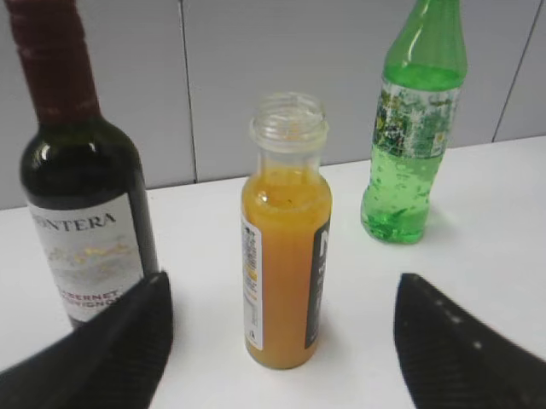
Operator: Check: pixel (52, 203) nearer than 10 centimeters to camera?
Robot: no
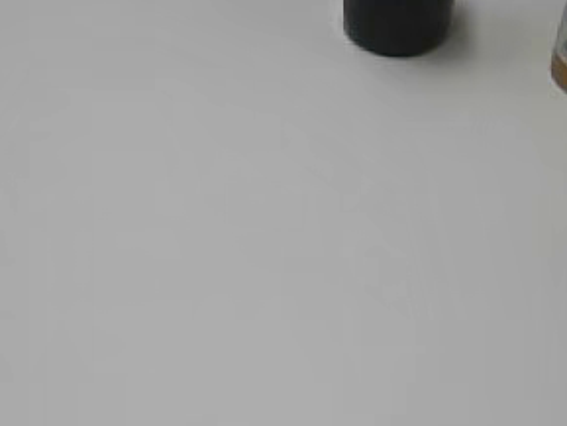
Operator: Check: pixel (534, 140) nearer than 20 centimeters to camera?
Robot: no
